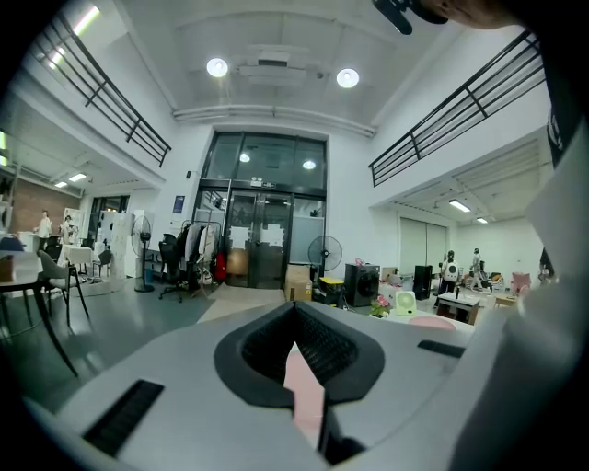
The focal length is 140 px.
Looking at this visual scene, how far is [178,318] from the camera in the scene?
1.572 m

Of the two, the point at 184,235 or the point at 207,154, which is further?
the point at 207,154

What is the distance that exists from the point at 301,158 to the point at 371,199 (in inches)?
103.66

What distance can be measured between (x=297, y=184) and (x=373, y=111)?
3.604 meters

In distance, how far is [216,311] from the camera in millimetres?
2125

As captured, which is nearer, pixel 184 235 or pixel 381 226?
pixel 184 235

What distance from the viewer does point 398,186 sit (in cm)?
290.2

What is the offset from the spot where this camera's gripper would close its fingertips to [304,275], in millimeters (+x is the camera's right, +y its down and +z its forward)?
(234, 981, 3217)

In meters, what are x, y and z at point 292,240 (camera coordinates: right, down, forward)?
(-0.059, 0.212, 4.031)

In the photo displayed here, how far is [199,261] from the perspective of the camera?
2.476 metres

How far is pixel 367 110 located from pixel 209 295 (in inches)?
273.75

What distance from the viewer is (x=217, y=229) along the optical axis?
343.3 centimetres

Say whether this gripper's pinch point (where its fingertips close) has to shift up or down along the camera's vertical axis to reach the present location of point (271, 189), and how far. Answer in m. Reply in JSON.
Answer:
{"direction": "up", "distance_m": 1.330}

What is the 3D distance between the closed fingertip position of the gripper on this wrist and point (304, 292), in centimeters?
310.8

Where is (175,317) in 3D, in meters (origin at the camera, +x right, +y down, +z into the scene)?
(-1.824, 1.302, 1.567)

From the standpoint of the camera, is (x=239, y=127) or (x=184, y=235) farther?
(x=239, y=127)

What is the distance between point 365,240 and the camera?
3987mm

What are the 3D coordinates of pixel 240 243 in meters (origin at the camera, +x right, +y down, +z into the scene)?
(-1.514, 0.286, 3.812)

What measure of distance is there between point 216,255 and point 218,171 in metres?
2.718

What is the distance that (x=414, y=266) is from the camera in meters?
4.301

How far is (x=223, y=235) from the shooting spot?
12.163ft

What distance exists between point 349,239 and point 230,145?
16.376ft

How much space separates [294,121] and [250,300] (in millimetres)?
5550

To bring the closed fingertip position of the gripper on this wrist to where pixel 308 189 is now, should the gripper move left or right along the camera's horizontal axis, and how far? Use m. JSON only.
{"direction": "right", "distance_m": 0.436}

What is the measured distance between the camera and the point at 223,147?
412.6cm
